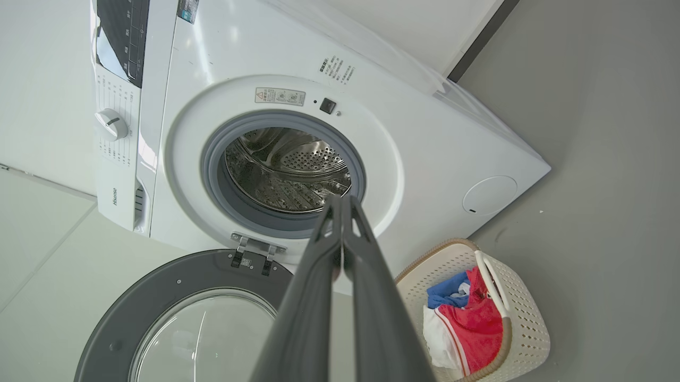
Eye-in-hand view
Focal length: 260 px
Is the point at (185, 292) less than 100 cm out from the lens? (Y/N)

Y.

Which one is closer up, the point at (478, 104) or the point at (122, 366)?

point at (122, 366)

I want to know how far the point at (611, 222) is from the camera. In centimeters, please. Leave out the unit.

41.6

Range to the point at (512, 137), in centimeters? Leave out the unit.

51.8

